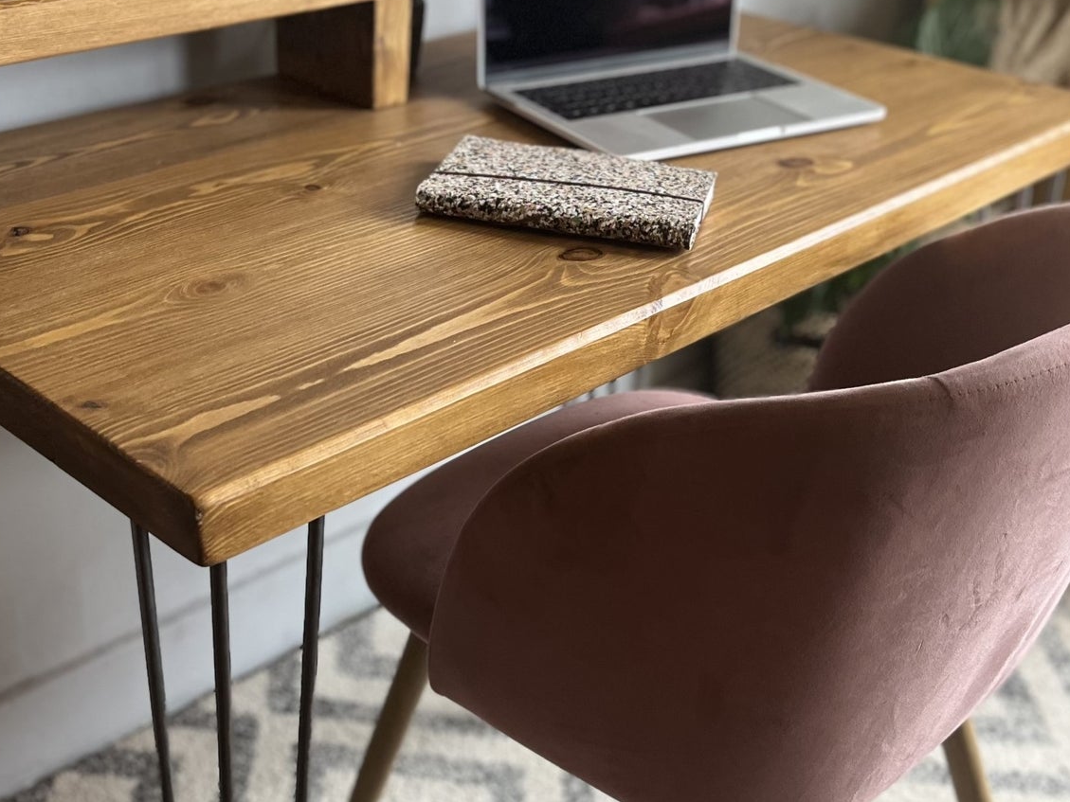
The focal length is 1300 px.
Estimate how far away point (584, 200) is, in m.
0.977
